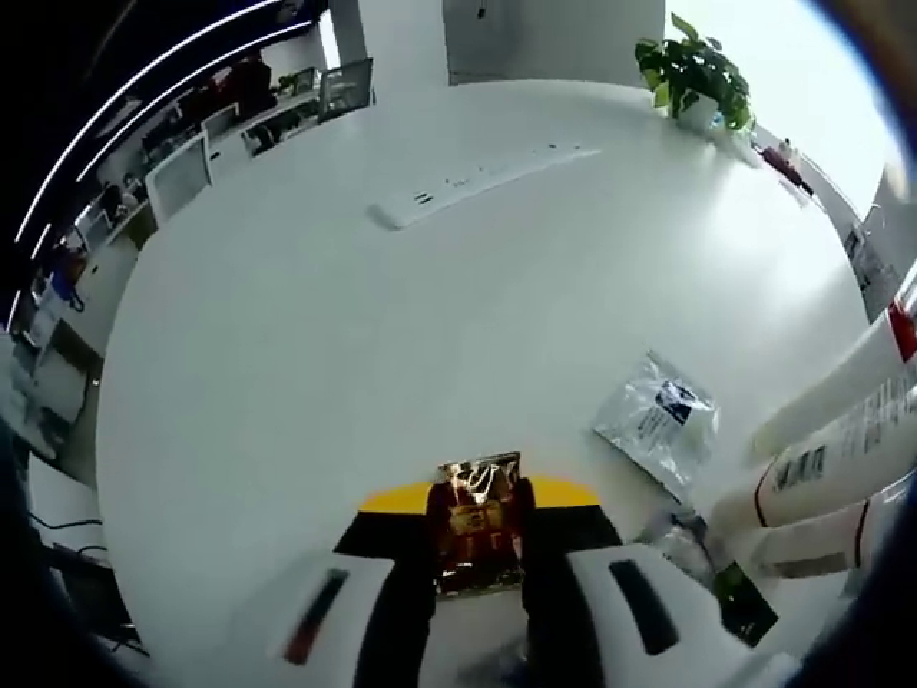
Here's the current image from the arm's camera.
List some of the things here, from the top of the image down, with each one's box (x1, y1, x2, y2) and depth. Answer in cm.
- white power strip: [371, 143, 600, 229], 23.7 cm
- clear plastic packet: [593, 351, 719, 503], 12.5 cm

